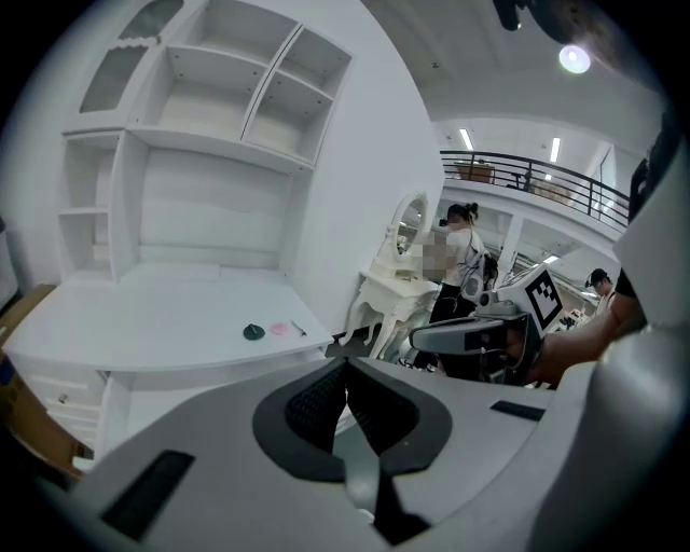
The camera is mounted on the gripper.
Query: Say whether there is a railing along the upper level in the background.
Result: Yes, there is.
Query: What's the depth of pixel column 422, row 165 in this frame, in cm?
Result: Approximately 131.4 cm.
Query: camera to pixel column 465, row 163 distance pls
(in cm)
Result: Approximately 301.1 cm.
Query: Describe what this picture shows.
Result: A wide-angle view past a gripper's dark jaws shows a white desk with shelves and a few small items on it, with a vanity, people and an upper-level railing in the background.
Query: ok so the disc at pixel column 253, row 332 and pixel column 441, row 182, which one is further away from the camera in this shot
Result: Pixel column 441, row 182.
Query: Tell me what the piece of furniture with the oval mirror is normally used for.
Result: Grooming and applying makeup
